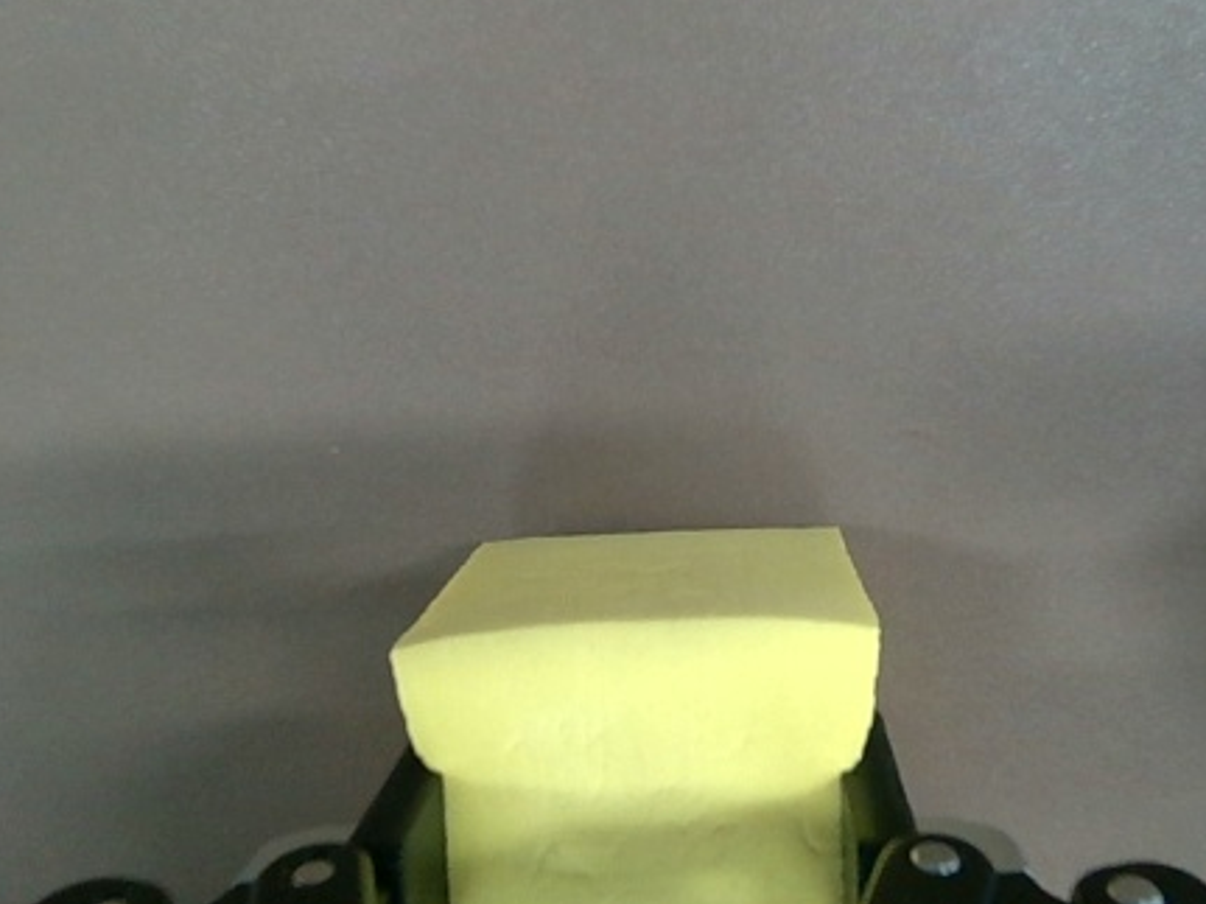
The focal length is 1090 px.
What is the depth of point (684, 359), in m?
0.194
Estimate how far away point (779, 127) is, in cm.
19.1
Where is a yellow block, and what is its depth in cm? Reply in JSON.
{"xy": [639, 712], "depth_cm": 13.3}
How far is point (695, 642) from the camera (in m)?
0.132
